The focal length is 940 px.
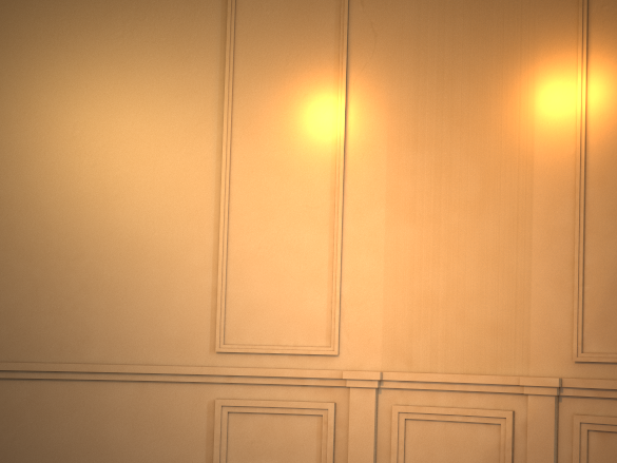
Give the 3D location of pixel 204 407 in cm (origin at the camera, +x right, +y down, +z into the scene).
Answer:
(-59, 100, 531)

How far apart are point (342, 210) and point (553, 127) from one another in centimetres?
125

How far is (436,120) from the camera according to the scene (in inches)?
204

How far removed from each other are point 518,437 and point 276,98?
2.35 meters

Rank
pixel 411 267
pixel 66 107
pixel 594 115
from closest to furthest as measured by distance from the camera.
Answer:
1. pixel 594 115
2. pixel 411 267
3. pixel 66 107

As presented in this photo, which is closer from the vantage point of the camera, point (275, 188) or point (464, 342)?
point (464, 342)

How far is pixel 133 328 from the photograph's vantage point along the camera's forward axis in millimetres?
5370

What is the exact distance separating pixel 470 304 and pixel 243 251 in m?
1.35

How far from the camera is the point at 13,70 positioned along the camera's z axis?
5.45 meters

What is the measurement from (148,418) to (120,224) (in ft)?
3.64

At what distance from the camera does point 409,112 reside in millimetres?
5244

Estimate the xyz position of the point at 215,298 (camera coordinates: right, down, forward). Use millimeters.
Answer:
(-526, 387, 5383)

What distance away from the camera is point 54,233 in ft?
17.7

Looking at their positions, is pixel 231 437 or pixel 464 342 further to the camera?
pixel 231 437

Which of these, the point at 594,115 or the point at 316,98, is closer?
the point at 594,115

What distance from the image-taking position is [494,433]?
15.7 feet

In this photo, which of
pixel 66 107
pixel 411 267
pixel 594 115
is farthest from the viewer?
pixel 66 107

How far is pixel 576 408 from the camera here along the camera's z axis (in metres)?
4.53

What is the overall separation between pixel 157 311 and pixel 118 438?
0.74 meters

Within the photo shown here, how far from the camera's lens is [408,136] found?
17.2 feet

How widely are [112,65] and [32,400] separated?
194 cm

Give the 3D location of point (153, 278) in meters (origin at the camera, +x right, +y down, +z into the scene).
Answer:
(-0.88, 0.27, 5.41)

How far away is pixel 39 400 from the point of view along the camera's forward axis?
5259mm
